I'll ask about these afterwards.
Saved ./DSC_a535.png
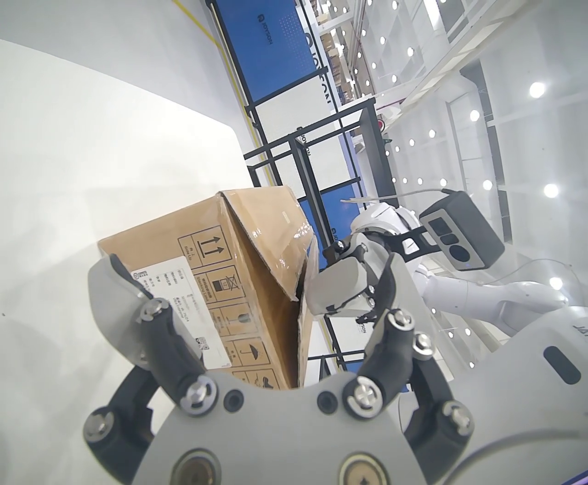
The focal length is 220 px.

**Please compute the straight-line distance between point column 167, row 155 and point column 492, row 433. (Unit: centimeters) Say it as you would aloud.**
Sixty-six centimetres.

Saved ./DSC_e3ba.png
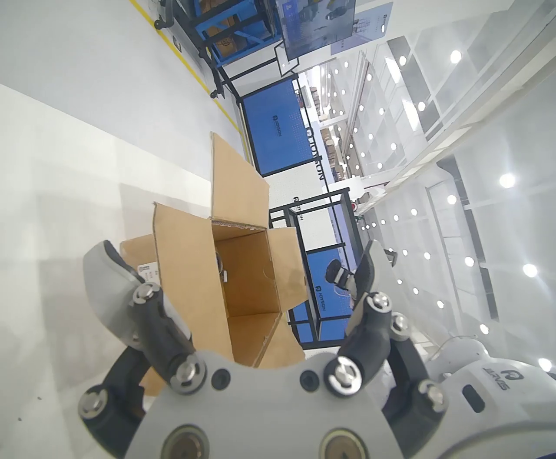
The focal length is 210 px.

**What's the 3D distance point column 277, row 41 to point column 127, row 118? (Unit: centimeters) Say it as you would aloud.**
Two hundred thirty-six centimetres.

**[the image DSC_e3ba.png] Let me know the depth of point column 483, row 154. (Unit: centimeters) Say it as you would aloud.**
Three hundred forty-seven centimetres.

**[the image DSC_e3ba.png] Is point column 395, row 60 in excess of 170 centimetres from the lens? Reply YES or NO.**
YES.

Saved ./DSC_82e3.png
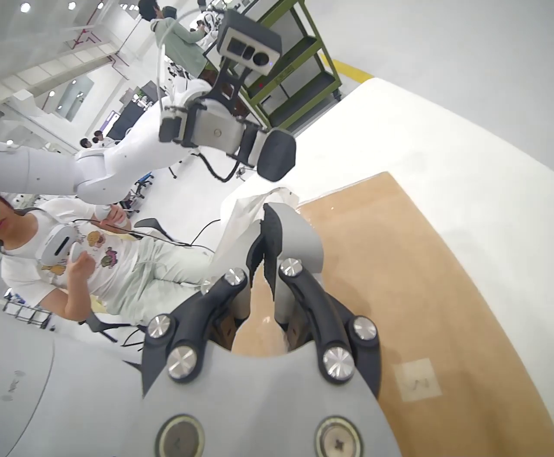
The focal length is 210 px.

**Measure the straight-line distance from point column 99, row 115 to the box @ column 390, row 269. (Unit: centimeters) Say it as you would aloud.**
Six hundred ninety-seven centimetres.

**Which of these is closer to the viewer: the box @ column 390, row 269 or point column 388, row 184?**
The box @ column 390, row 269.

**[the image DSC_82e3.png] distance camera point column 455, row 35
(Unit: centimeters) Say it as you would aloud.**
One hundred nineteen centimetres.

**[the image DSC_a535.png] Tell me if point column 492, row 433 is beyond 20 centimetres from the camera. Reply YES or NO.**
YES.

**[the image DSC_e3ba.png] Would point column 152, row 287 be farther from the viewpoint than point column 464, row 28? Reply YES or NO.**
NO.

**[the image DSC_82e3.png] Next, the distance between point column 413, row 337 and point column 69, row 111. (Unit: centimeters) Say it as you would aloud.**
Seven hundred twenty-nine centimetres.

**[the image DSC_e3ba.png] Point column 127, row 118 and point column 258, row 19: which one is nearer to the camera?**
Point column 127, row 118.

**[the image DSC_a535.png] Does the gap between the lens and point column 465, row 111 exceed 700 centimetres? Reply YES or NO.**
NO.

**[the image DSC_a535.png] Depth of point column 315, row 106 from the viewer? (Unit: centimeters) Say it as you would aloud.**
Two hundred sixty-eight centimetres.

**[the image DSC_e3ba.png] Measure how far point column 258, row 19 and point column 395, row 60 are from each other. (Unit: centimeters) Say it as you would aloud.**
Three hundred fifty-three centimetres.

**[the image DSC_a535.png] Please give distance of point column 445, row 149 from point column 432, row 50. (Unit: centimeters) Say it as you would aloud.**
One hundred eighty-two centimetres.

